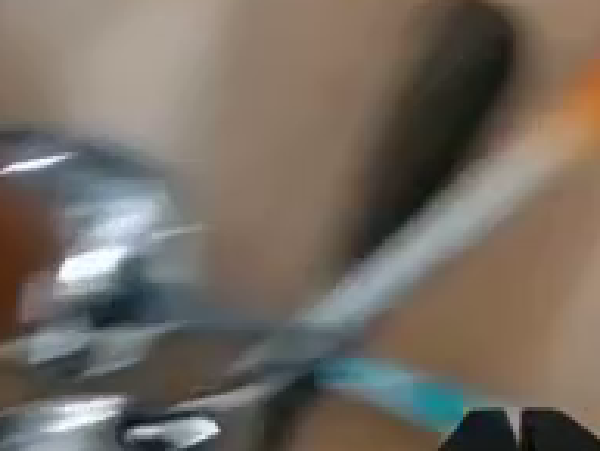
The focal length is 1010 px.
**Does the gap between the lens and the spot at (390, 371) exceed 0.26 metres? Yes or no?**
No.

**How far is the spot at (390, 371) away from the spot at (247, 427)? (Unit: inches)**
1.0 inches.

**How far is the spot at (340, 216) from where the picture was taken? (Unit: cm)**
17.6 centimetres.

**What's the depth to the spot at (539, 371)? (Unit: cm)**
17.5 centimetres.

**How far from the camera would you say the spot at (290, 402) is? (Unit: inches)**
6.6 inches.

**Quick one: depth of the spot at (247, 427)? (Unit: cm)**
16.4 centimetres.

